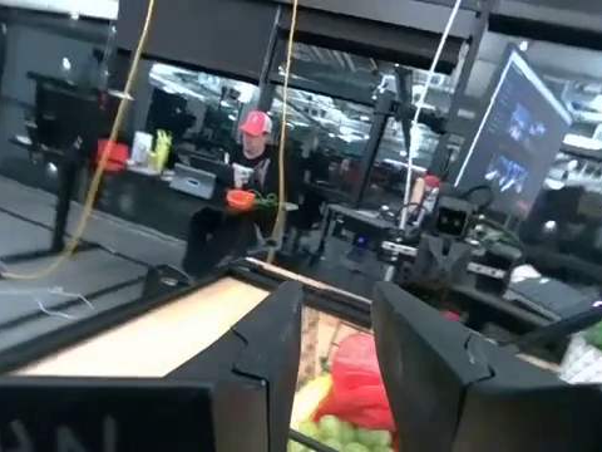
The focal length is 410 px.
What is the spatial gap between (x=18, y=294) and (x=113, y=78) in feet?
6.058

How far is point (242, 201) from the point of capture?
2344 mm

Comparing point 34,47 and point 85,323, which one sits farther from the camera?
point 34,47

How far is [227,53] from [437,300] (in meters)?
2.935

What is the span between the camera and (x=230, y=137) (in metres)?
3.406

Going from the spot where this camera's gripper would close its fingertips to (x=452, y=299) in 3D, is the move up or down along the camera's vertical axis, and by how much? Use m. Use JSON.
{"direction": "down", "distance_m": 0.085}

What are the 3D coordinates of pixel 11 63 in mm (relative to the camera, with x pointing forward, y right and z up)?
(3964, -2836, 1593)

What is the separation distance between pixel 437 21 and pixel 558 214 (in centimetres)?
172.1

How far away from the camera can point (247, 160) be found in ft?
9.306

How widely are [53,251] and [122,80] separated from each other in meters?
1.451

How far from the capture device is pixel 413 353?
0.246 feet

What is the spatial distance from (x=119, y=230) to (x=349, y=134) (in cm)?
232.8

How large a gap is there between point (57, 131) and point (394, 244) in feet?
7.837

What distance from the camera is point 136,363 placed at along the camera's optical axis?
0.472 metres

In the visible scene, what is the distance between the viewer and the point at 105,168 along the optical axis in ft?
8.166

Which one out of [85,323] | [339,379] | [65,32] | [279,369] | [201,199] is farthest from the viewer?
[65,32]

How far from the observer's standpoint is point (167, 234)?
12.475 ft

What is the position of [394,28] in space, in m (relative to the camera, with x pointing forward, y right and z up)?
(2.888, 0.666, 1.406)

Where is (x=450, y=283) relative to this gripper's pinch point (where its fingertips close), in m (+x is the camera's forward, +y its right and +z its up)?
(0.457, 0.200, -0.060)

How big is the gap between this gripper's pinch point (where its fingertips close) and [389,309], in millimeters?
23

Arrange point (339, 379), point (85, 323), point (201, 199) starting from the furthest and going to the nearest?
point (201, 199) > point (85, 323) > point (339, 379)

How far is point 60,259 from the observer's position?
2991 millimetres

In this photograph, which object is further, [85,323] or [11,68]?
[11,68]

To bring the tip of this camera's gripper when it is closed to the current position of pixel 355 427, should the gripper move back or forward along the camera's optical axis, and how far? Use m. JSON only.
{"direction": "forward", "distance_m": 0.210}

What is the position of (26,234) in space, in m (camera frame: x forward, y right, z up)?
(3.275, -2.226, -0.067)

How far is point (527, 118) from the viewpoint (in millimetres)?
1235

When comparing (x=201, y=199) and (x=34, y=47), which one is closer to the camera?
(x=201, y=199)
